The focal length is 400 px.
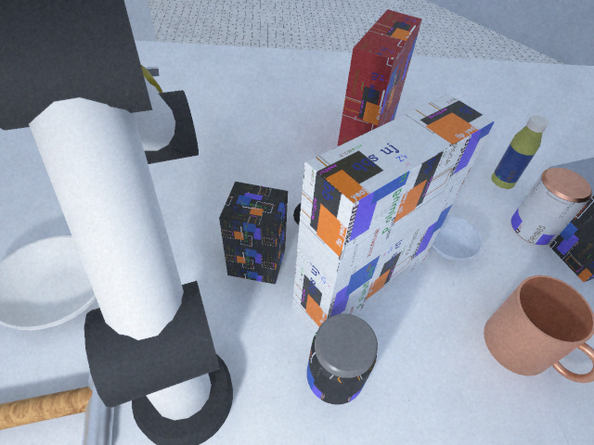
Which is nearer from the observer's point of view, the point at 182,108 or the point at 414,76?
the point at 182,108

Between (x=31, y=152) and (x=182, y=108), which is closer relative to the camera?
(x=182, y=108)

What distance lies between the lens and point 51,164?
0.826 ft

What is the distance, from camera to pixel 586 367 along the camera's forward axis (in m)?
0.498

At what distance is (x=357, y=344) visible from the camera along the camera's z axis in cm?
40.5

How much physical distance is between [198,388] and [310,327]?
171mm

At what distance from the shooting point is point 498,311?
1.620 feet

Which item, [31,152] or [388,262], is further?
[31,152]

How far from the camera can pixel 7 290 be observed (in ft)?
1.707

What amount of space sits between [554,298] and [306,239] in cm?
33.7

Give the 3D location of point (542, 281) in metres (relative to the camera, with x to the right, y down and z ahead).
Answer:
(0.306, 0.073, 0.478)

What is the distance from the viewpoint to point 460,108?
40.7 centimetres

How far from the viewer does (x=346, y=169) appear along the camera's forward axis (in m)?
0.336

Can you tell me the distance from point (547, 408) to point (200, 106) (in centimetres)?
76.6

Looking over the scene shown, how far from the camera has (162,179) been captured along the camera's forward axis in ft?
2.235

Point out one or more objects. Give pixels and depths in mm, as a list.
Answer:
- bowl [39,286]: 539 mm
- bottle [520,153]: 653 mm
- can [550,205]: 567 mm

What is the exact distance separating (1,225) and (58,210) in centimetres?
7.3

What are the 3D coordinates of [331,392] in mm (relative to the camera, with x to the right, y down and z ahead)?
(38, 182, 426)
